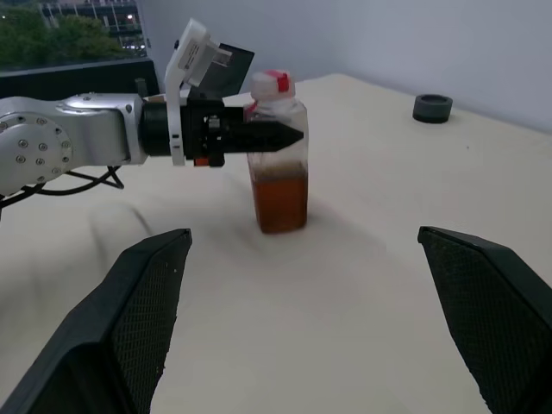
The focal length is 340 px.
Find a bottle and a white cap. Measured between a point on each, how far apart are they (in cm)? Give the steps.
Bottle: pixel (279, 172), depth ≈ 33.7 cm
White cap: pixel (272, 85), depth ≈ 31.2 cm
Difference in the image plane ≈ 7.8 cm
Depth difference = 33.7 - 31.2 = 2.5 cm
Straight-line distance = √(difference in the image plane² + depth difference²) = √(7.8² + 2.5²) = 8.2 cm
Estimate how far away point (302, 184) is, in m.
0.354
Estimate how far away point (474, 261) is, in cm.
7.6
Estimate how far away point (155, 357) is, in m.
0.072
